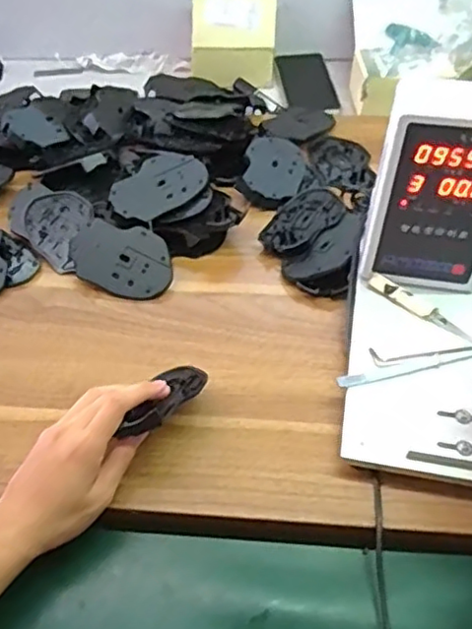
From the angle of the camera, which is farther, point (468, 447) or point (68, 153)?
point (68, 153)

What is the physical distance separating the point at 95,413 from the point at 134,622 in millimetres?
162

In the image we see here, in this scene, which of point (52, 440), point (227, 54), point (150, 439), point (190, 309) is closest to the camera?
point (52, 440)

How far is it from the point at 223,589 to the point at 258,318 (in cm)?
26.9

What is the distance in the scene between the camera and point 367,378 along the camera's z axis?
1.841ft

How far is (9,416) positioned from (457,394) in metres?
0.389

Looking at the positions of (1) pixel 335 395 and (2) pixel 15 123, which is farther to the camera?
(2) pixel 15 123

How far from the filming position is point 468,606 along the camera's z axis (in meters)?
0.488

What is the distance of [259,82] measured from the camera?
101.0 cm

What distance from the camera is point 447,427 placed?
0.518 meters

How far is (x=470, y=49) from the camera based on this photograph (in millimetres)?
920

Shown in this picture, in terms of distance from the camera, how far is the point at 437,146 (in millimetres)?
540

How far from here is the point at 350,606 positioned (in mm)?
476

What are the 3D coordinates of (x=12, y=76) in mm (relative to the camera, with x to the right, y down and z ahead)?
(-373, -395, 1038)

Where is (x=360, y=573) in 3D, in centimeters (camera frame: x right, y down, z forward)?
(9.6, 20.3, 49.2)

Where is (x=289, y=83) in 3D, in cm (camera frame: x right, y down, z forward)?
(8.6, -38.8, 110.0)

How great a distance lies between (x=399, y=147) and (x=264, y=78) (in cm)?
52.6

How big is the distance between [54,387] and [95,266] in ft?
0.497

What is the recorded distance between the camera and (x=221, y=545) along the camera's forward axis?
506mm

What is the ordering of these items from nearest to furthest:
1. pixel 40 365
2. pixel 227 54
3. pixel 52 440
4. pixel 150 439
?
pixel 52 440 < pixel 150 439 < pixel 40 365 < pixel 227 54

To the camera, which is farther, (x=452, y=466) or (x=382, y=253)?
(x=382, y=253)

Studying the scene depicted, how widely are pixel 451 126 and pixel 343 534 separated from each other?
13.13 inches

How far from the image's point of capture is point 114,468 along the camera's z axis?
1.570 ft
